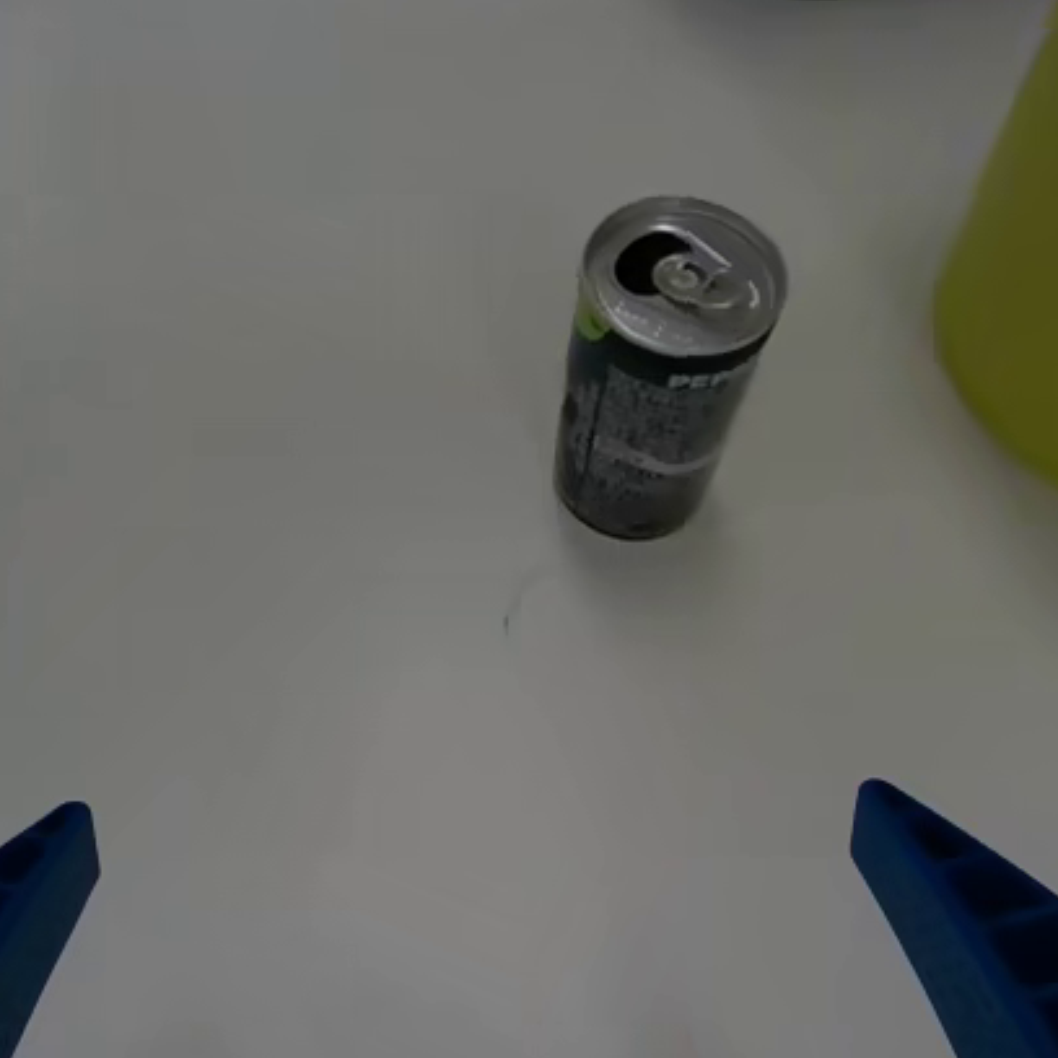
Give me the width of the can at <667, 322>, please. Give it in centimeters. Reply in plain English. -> Close to 5 cm.
